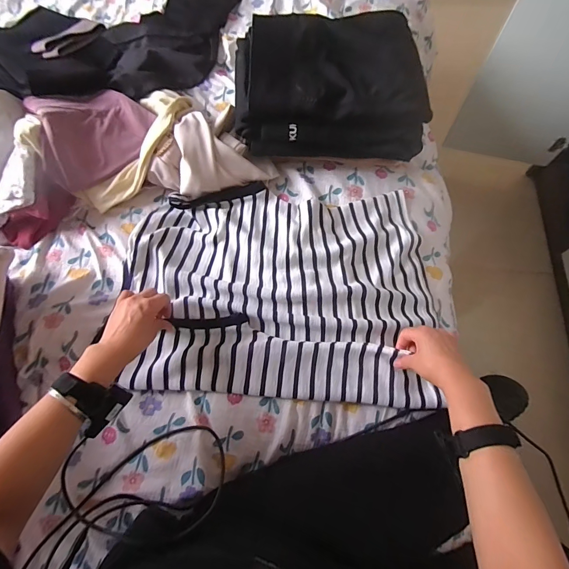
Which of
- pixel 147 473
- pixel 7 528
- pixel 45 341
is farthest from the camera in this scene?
pixel 45 341

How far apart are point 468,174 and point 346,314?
1.223 metres

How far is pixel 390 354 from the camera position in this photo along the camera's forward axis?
544mm

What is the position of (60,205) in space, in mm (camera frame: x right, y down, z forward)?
(-423, -149, 647)

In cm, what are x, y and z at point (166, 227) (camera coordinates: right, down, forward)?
(-21.8, -10.6, 63.5)

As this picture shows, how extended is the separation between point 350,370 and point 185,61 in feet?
2.394

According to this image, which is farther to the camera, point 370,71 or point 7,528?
point 370,71

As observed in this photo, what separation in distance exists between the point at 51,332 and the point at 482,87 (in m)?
1.301

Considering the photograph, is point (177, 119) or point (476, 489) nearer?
point (476, 489)

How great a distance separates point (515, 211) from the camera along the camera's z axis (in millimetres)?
1318

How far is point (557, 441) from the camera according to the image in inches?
41.61

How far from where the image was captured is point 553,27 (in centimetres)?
87.8

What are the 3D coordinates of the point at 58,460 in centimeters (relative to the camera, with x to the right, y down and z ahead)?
(-25.7, 20.1, 39.0)

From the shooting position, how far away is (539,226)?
4.100 ft

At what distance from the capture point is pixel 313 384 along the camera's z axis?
545 millimetres

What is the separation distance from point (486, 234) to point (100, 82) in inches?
55.00

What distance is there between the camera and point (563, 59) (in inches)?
36.37

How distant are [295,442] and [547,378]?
1014 mm

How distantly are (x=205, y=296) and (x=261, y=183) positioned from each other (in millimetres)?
234

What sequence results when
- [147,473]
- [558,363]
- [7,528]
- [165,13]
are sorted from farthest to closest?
1. [558,363]
2. [165,13]
3. [147,473]
4. [7,528]

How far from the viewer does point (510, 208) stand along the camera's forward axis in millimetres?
1334

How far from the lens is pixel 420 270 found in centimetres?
61.8

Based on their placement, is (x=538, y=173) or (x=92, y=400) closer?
(x=92, y=400)
